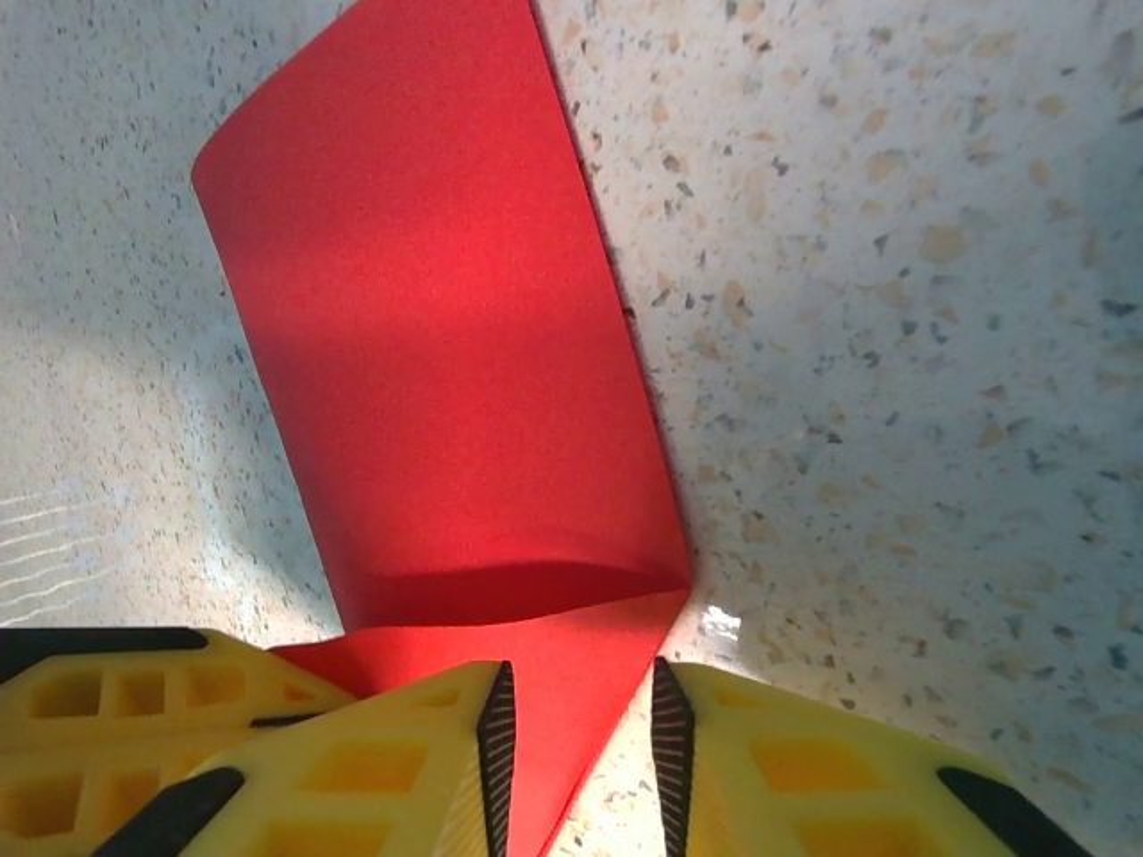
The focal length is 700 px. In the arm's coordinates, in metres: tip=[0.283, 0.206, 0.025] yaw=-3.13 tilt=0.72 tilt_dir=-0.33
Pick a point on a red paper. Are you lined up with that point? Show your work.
Red paper: at (395, 197)
Spot straight below the gripper: (655, 643)
Offset right in the picture: about -0.055 m
Offset up in the picture: about 0.068 m
Picture right, in the arm's axes = (cos(yaw), sin(yaw)) = (cos(-3.13), sin(-3.13)) = (-1.000, -0.012)
Picture up, in the arm's axes = (-sin(yaw), cos(yaw)) = (0.012, -1.000)
Move = offset right * picture right + offset up * picture up = -0.055 * (-1.000, -0.012) + 0.068 * (0.012, -1.000) = (0.056, -0.067) m
Target = tip + move = (0.283, 0.206) + (0.056, -0.067) = (0.339, 0.139) m
Length of the move = sqrt(0.056^2 + (-0.067)^2) = 0.087 m
Lined up (within 0.02 m)? 0.087 >= 0.02, so no
